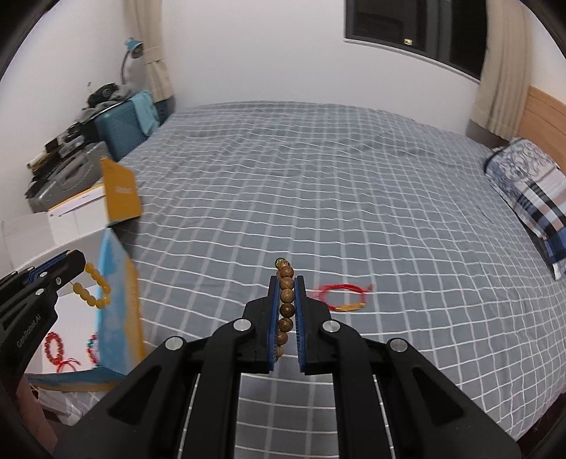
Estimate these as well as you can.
[INFO] depth at point (x=201, y=282): 33 centimeters.
[INFO] depth at point (x=156, y=158): 71 centimeters.
[INFO] depth at point (x=188, y=299): 31 centimeters.
[INFO] depth at point (x=212, y=149): 73 centimeters.
[INFO] depth at point (x=432, y=254): 38 centimeters.
[INFO] depth at point (x=356, y=281): 34 centimeters.
[INFO] depth of point (x=124, y=329): 21 centimeters.
